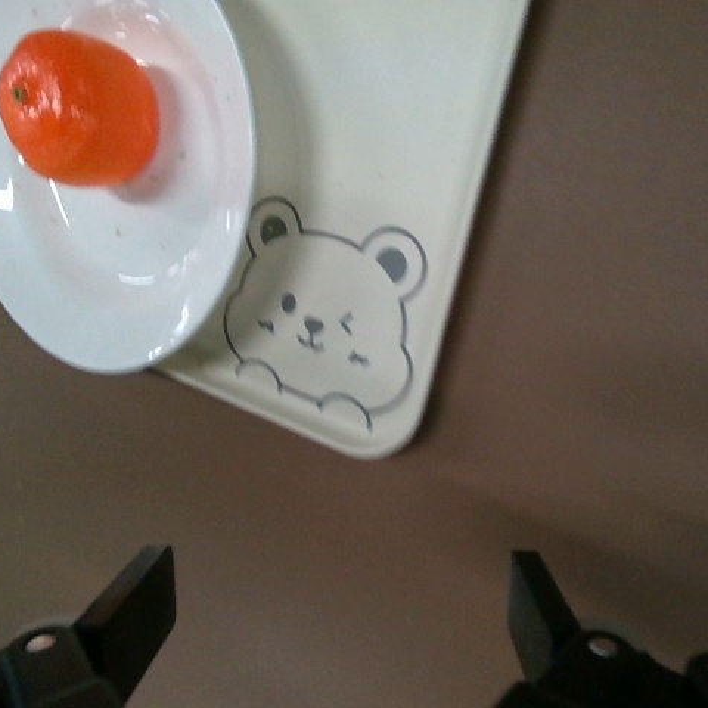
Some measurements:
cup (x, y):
Not visible
tray pixel:
(381, 177)
lateral correction for the plate at pixel (132, 282):
Left
